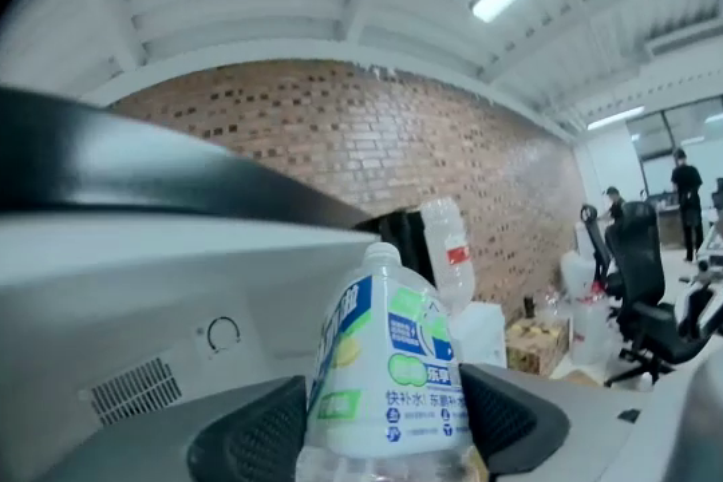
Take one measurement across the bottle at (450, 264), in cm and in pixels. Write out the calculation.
True size ≈ 45.1 cm
Opposite edges: (437, 198), (460, 310)
Apparent size = √((460 − 437)² + (310 − 198)²) = 114 px
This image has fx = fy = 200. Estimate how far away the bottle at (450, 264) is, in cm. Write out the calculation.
Distance = focal length × true size ÷ apparent size = 200 × 45.1 ÷ 114 = 79.1 cm
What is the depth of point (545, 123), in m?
2.235
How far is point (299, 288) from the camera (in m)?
0.252
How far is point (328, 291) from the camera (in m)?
0.244
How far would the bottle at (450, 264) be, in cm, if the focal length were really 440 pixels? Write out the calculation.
Distance = focal length × true size ÷ apparent size = 440 × 45.1 ÷ 114 = 174.1 cm
